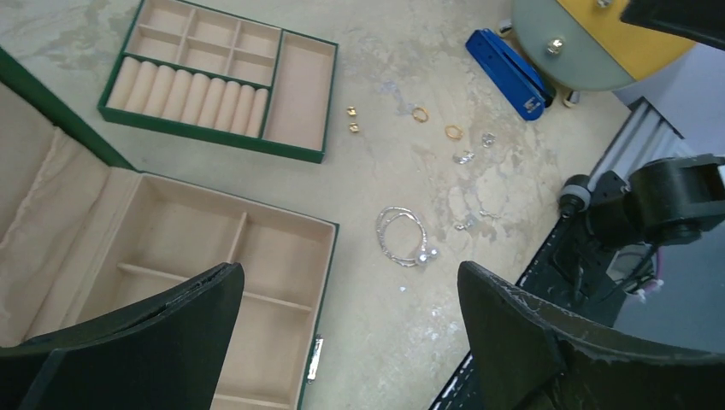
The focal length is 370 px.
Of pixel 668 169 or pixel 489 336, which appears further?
pixel 668 169

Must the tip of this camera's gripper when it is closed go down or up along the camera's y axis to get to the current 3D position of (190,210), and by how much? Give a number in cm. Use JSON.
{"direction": "up", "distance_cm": 2.3}

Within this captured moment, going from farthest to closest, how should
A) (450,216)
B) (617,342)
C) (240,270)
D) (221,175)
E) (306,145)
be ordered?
(450,216) → (306,145) → (221,175) → (240,270) → (617,342)

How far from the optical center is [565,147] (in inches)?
21.26

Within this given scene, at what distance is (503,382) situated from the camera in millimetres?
100

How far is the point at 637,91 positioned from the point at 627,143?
11.9 centimetres

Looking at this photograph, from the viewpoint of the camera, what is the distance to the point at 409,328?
1.243 ft

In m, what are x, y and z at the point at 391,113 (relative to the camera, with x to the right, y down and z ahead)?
(0.029, -0.120, 0.464)

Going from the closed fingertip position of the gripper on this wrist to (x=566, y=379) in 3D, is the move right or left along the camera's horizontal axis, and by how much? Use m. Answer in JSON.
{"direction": "right", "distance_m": 0.045}

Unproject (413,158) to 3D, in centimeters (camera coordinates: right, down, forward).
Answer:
(5.5, -6.1, 45.1)

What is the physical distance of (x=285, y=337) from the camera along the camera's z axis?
0.339 metres

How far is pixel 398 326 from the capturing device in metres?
0.376

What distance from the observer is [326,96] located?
0.440 metres

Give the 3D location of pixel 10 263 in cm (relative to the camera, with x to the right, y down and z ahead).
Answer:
(-21.2, 3.3, 21.6)

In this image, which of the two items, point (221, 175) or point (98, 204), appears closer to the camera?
point (98, 204)

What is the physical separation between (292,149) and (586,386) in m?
0.358

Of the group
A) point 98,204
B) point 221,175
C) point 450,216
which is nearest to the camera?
point 98,204

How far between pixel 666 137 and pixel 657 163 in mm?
314

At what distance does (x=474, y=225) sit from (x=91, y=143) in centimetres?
38.0

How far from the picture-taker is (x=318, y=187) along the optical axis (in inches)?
15.73

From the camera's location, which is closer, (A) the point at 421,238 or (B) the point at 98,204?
(B) the point at 98,204

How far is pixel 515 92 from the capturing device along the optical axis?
0.525m

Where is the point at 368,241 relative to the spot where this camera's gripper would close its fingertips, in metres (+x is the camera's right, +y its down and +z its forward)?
(0.009, 0.010, 0.249)

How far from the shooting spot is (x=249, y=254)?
1.145 feet

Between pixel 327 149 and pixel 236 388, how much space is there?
0.833ft

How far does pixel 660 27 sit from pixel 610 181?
40.9cm

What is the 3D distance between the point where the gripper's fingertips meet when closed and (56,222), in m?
0.222
